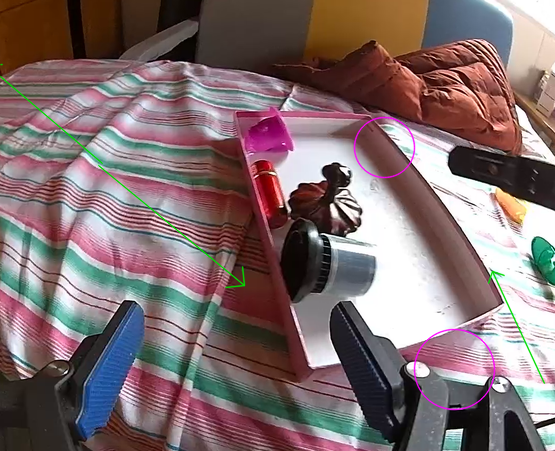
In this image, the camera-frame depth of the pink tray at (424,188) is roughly 315 millimeters.
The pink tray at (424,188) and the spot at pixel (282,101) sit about 249 millimeters from each other.
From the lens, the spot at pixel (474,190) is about 393 millimeters away.
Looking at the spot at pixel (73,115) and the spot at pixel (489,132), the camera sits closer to the spot at pixel (73,115).
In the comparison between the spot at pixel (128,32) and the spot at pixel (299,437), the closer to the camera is the spot at pixel (299,437).
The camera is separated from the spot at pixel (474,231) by 326 millimeters.
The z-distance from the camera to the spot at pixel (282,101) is 451 millimeters.
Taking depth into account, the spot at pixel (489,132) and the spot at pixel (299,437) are 599 millimeters apart.
